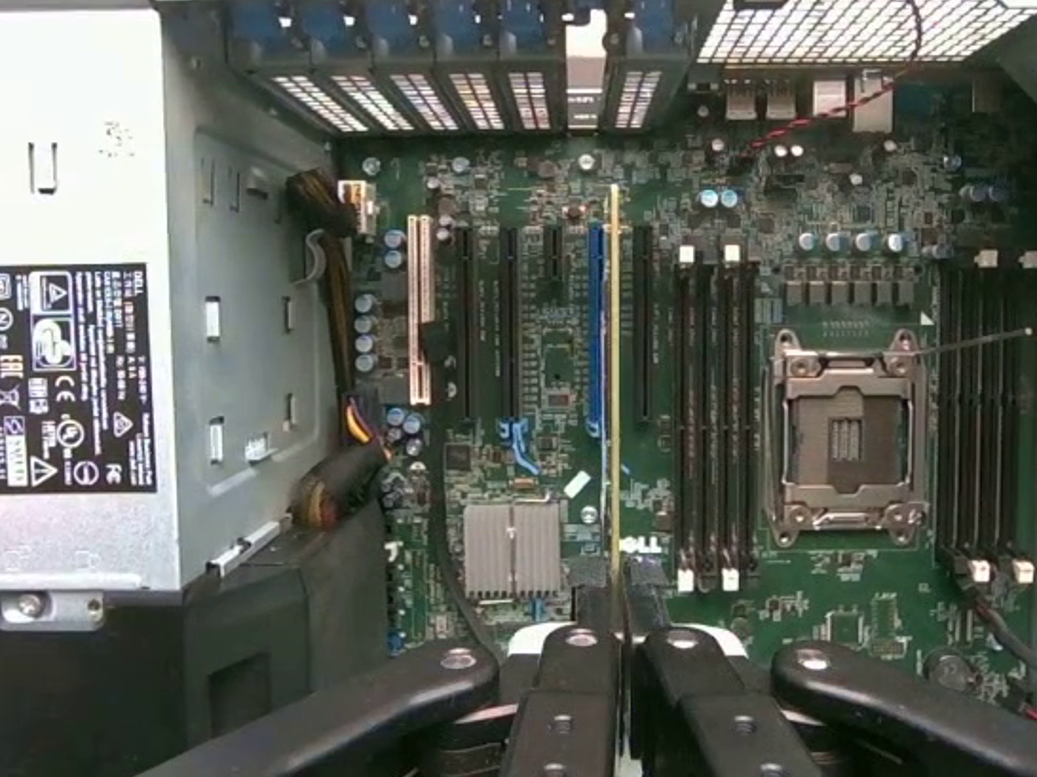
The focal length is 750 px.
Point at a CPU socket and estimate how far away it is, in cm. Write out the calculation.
Position in the image: (846, 409)
Endpoints: (846, 352), (846, 530)
Apparent span = 530 - 352 = 178 px
True span ~ 8.4 cm
Distance from the camera = focal length * true span / apparent span = 750 * 8.4 / 178 = 35.4 cm
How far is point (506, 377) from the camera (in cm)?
34.5
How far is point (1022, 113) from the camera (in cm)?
34.7
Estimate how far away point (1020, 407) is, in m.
0.351
